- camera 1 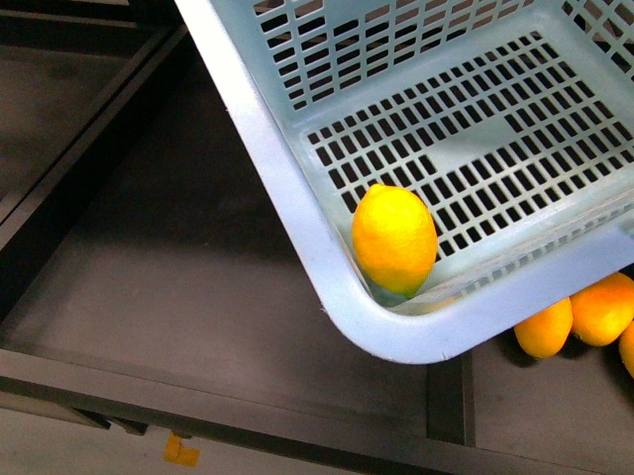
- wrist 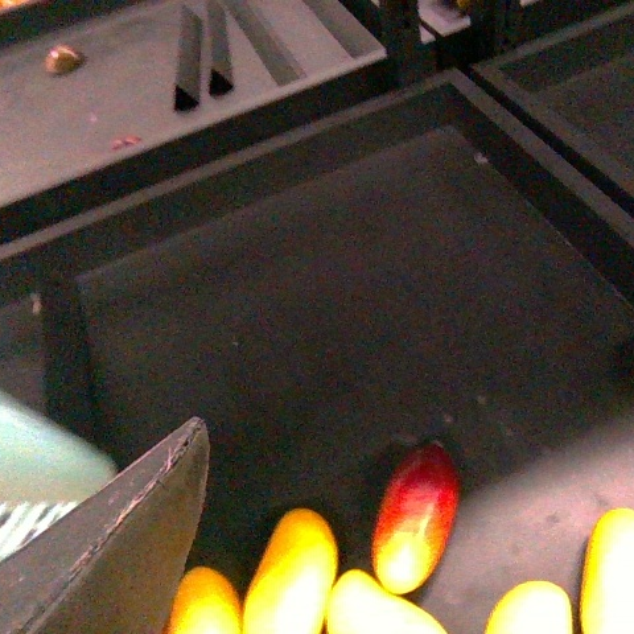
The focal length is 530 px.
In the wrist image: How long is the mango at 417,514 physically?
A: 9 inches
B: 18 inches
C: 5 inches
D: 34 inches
C

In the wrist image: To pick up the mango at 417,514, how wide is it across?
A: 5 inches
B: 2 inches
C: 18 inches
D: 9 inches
B

